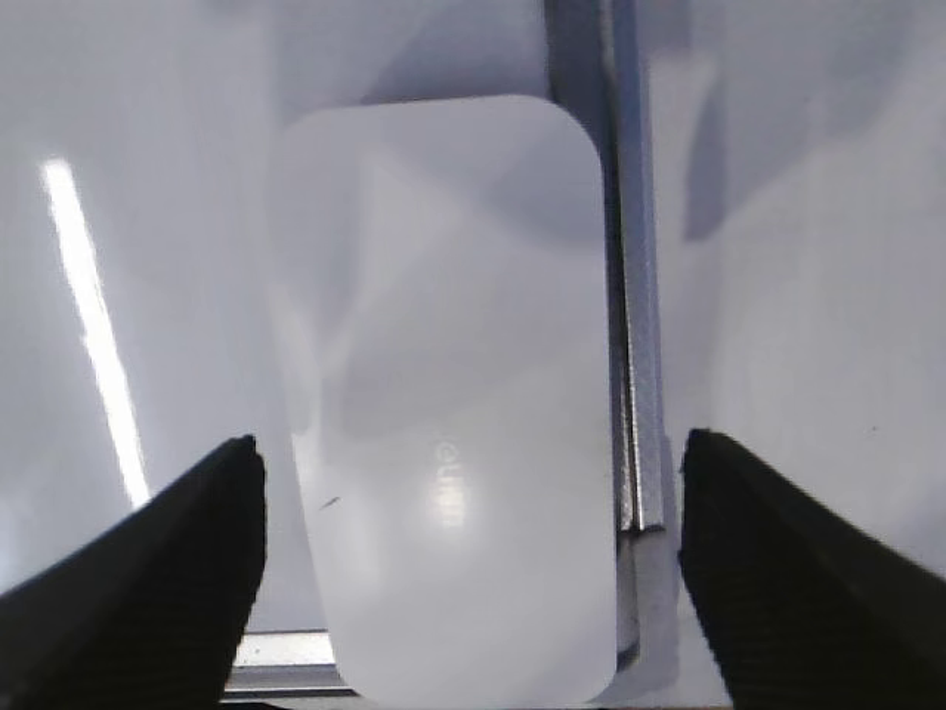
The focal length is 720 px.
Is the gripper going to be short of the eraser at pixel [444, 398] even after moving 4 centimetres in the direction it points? No
